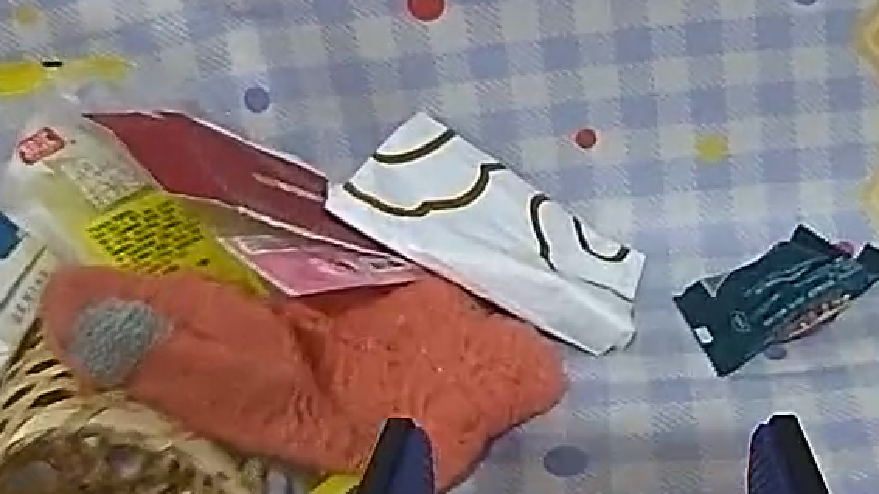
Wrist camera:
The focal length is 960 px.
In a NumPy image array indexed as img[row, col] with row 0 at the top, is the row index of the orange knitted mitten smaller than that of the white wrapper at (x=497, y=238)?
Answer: no
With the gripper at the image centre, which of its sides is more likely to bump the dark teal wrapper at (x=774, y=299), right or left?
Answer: right
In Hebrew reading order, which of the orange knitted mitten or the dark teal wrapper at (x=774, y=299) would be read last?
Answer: the orange knitted mitten
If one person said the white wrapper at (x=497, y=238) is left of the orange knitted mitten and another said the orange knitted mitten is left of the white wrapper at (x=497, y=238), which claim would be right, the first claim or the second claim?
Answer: the second claim
